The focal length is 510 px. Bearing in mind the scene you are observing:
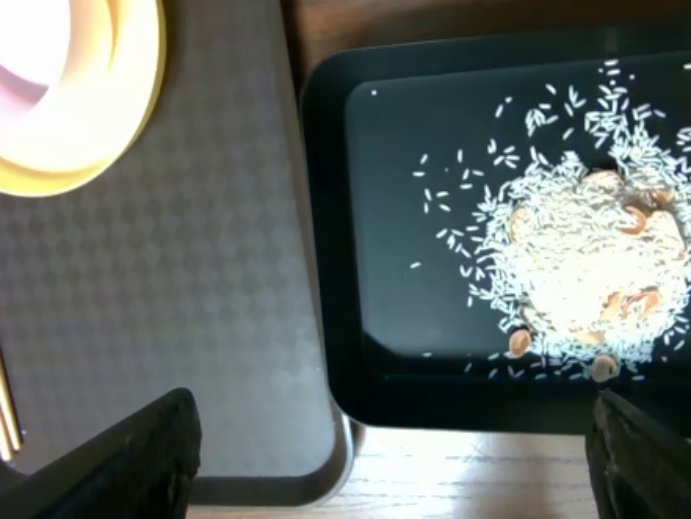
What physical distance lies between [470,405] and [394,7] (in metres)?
0.214

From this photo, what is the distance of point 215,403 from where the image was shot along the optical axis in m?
0.337

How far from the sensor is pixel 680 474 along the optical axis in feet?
0.211

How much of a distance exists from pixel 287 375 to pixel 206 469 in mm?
97

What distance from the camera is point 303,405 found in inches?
12.59

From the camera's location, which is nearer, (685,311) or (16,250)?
(685,311)

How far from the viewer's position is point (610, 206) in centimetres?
23.8

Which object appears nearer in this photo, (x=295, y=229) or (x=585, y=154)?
(x=585, y=154)

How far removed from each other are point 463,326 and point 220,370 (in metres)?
0.156

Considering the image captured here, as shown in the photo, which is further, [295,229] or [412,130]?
[295,229]

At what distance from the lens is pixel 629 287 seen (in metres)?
0.243

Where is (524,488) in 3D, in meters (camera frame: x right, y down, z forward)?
(0.106, 0.136, 0.295)

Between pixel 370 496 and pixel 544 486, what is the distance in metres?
0.107

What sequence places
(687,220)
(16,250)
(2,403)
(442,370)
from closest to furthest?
(687,220) < (442,370) < (16,250) < (2,403)

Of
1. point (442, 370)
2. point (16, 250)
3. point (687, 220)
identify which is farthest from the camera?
point (16, 250)

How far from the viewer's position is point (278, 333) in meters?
0.313

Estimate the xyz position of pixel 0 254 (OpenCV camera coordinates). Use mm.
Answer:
(-230, -3, 358)

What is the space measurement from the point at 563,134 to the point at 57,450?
399 mm

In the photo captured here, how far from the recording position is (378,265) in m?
0.286

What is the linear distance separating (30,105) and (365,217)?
20.6 centimetres

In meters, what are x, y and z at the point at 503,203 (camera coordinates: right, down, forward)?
(0.083, -0.029, 0.258)

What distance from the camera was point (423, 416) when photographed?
0.899ft

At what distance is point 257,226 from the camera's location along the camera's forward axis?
30.1 centimetres
